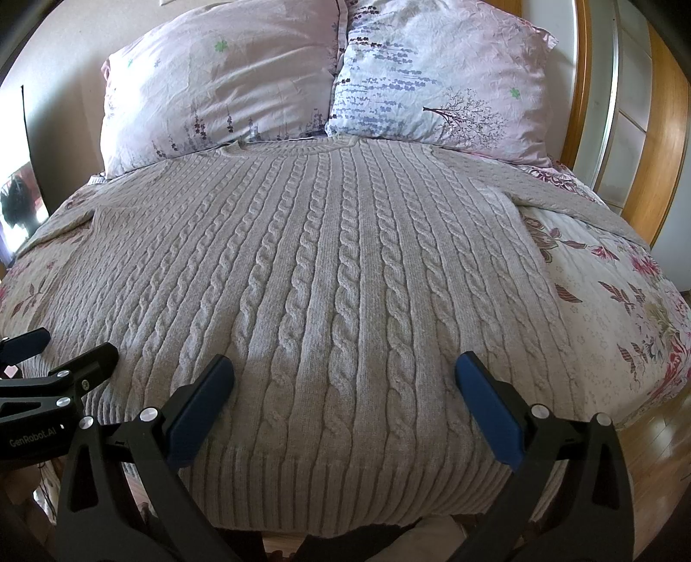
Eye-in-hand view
Operator: How far away from the viewer does the spot at (x=478, y=480) sit? Tell me briefly.
Robot: Somewhere near 7.2 centimeters.
Operator: i need the depth for the spot at (x=162, y=143)
Tell me briefly.
Robot: It's 35.6 centimeters away.
Operator: is the spot at (x=203, y=230) closer than 9.7 centimeters to the camera
Robot: No.
Operator: Would you say the spot at (x=319, y=427) or the spot at (x=394, y=250) is farther from the camera? Tell me briefly.
Robot: It would be the spot at (x=394, y=250).
Operator: Along the viewing direction, how far away is the spot at (x=495, y=264)? Tell me briefly.
Robot: I'd estimate 15.7 centimeters.
Operator: is the camera less than 41 centimeters away from the spot at (x=288, y=245)
Robot: Yes.
